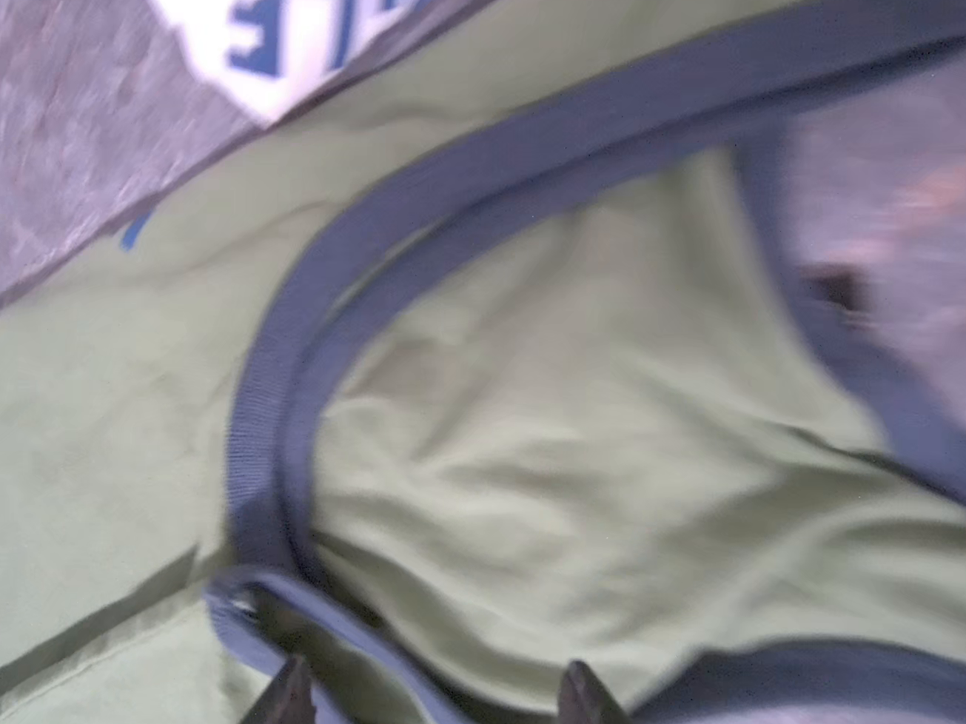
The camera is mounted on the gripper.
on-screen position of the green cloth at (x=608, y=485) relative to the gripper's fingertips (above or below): Above.
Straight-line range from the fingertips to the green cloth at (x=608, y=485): 9.6 cm.
